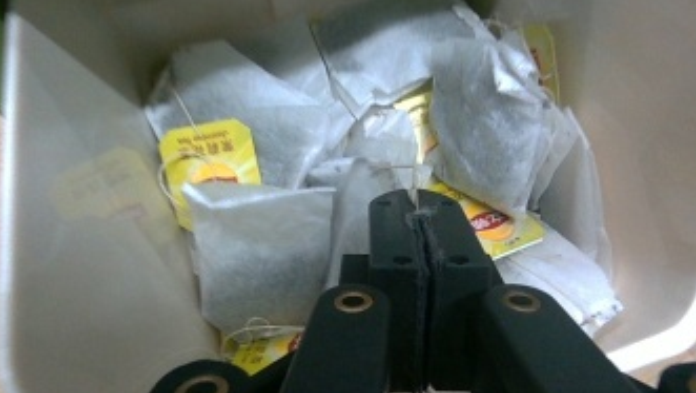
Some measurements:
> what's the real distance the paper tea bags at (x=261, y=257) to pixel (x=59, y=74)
About 64mm apart.
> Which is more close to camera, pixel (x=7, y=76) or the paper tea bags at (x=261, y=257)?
Closer: pixel (x=7, y=76)
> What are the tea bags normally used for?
They are steeped in hot water to make tea.
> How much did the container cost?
The photo can't tell me that.
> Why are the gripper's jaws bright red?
The gripper's jaws are black, not bright red.
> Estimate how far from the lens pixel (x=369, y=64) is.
Close to 151mm.
